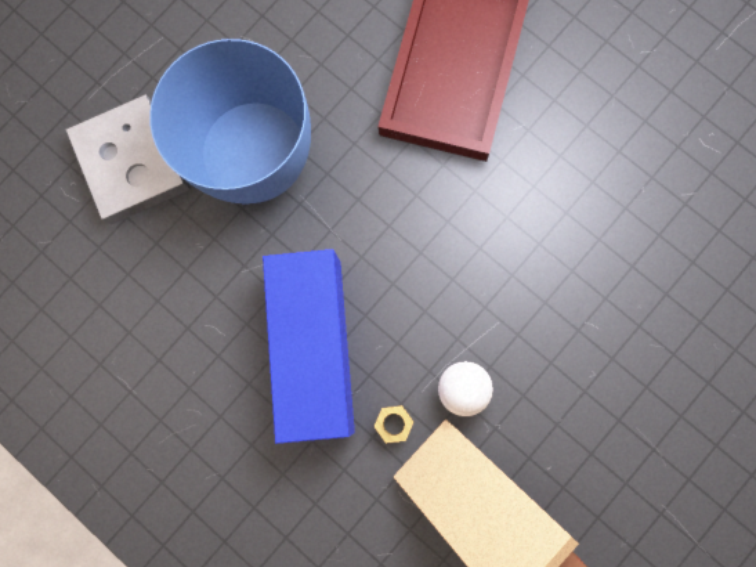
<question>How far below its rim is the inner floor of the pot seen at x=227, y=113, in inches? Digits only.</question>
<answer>2.9</answer>
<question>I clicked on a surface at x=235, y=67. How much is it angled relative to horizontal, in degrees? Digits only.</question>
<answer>83</answer>
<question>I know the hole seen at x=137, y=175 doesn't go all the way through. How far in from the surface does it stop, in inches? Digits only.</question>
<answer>0.2</answer>
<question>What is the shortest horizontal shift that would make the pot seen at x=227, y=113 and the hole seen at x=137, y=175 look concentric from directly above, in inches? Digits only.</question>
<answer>3.6</answer>
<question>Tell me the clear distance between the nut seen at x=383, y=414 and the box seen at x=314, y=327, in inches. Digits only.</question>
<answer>0.6</answer>
